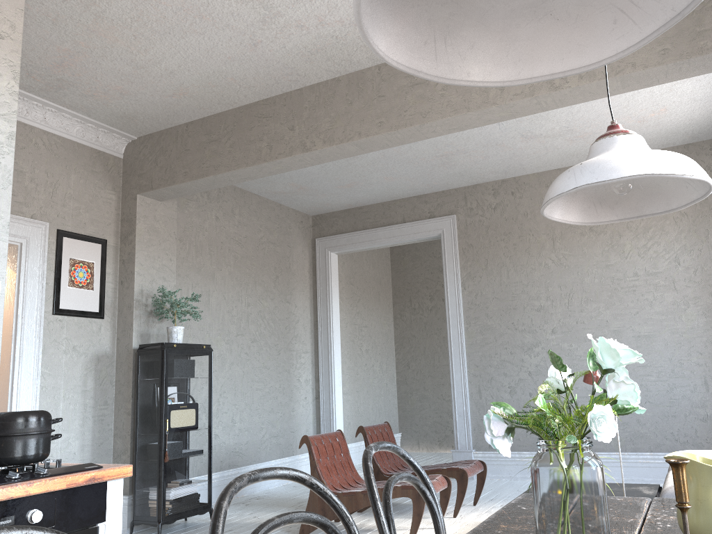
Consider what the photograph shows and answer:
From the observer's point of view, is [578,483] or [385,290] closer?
[578,483]

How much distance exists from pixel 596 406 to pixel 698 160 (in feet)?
19.5

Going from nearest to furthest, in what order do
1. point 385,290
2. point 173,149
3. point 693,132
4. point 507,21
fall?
point 507,21
point 173,149
point 693,132
point 385,290

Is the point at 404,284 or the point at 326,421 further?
the point at 404,284

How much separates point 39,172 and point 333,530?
14.9 feet

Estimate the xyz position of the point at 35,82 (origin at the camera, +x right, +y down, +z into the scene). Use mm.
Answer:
(-2492, -1324, 4417)

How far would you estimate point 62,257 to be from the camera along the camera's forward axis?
4839mm

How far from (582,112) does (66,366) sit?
15.5 feet

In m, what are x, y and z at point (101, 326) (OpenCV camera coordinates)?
(-2.32, 0.49, 5.08)

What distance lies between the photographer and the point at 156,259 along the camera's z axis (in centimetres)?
544

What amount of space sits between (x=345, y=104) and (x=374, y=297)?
533 centimetres

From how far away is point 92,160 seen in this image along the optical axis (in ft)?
17.1

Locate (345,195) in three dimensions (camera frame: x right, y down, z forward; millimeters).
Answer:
(-449, -856, 7398)

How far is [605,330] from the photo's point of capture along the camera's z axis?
631cm

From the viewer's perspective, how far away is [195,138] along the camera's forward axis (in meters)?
5.12

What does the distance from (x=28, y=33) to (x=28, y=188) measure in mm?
1293

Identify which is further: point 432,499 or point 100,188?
point 100,188

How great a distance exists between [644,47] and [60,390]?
4677 millimetres

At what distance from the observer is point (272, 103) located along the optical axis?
4792 millimetres

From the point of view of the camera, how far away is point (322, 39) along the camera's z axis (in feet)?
13.3

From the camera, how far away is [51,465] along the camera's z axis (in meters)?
1.94

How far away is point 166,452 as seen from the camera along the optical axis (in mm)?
4702

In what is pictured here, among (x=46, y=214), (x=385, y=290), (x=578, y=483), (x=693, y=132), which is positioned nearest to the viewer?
(x=578, y=483)
